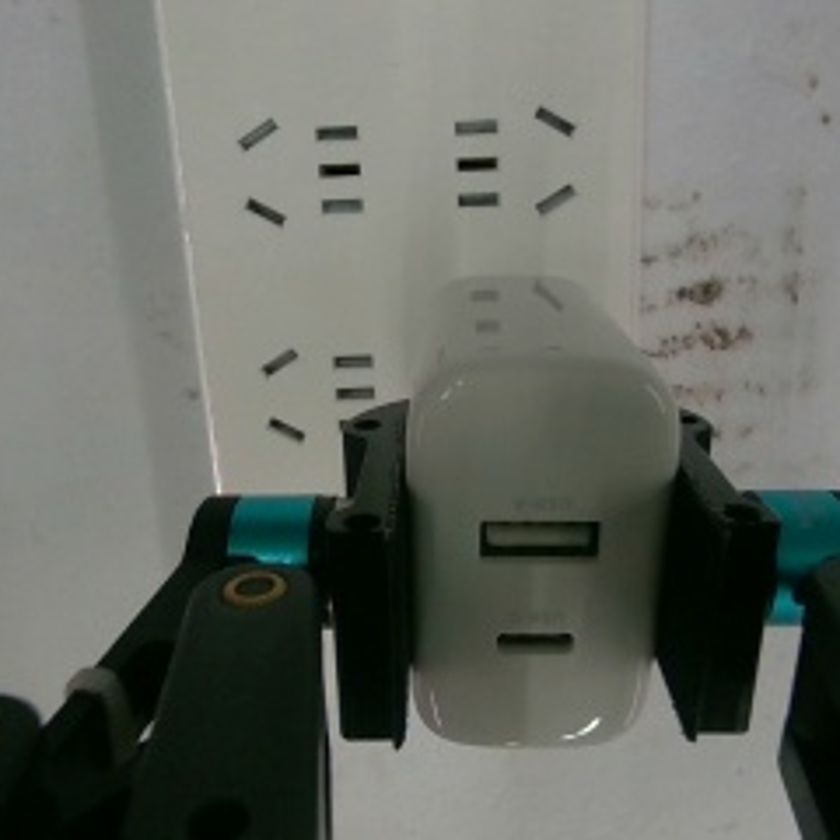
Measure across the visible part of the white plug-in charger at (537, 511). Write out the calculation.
True size ≈ 2.8 cm
Opposite edges: (414, 511), (666, 511)
Size in pixels = 666 - 414 = 252 px
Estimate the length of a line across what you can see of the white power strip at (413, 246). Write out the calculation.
True size ≈ 8.4 cm
Opposite edges: (190, 246), (638, 246)
Size in pixels = 638 - 190 = 448 px
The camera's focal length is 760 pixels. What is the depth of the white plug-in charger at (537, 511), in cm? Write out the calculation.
Distance = focal length × true size / size in pixels = 760 × 2.8 / 252 = 8.4 cm
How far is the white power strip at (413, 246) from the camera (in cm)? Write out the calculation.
Distance = focal length × true size / size in pixels = 760 × 8.4 / 448 = 14.2 cm
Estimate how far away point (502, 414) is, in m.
0.082
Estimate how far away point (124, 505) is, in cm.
18.7
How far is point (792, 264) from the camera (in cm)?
17.2
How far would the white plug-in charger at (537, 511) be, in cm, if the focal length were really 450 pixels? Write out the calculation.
Distance = focal length × true size / size in pixels = 450 × 2.8 / 252 = 5.0 cm
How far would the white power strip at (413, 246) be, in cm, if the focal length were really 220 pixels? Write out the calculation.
Distance = focal length × true size / size in pixels = 220 × 8.4 / 448 = 4.1 cm
